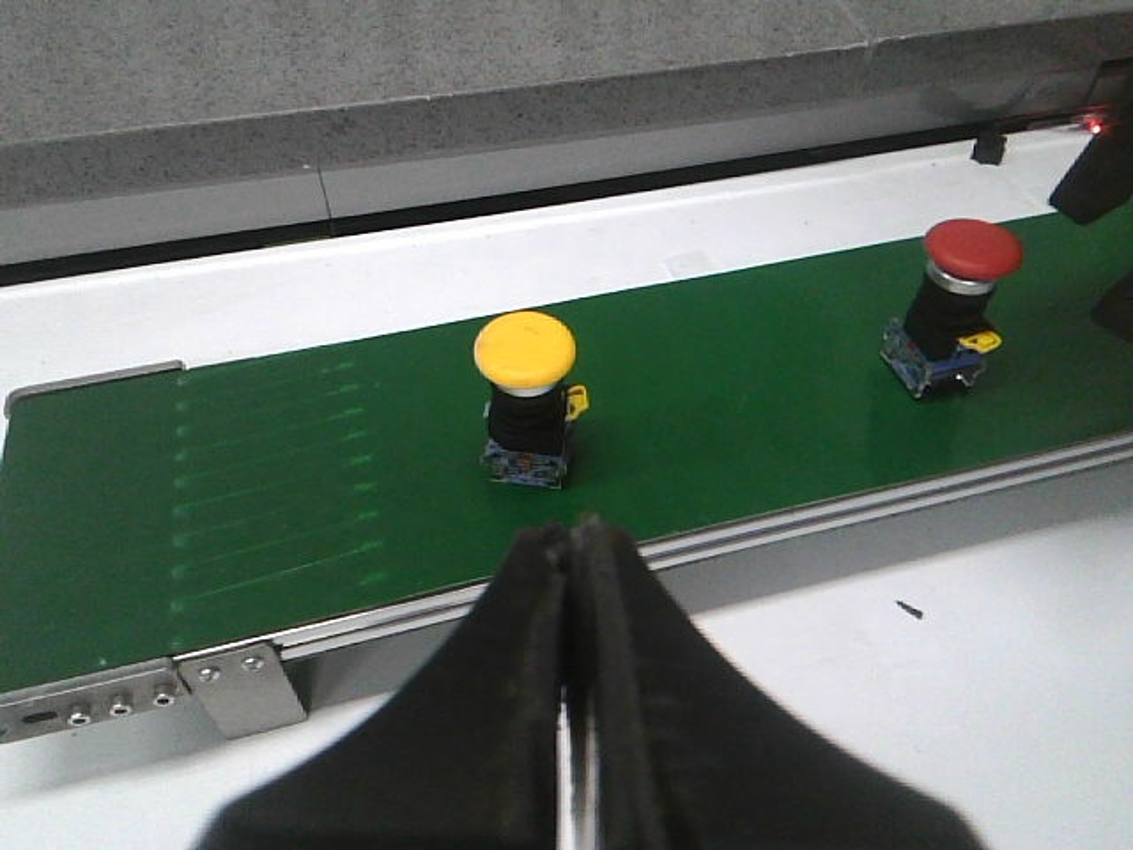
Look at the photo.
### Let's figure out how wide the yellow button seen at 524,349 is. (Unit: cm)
4 centimetres

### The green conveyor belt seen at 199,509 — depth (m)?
0.36 metres

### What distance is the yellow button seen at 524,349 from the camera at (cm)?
33 centimetres

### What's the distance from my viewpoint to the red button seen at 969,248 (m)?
0.36 metres

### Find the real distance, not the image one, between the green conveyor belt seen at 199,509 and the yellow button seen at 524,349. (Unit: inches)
6 inches

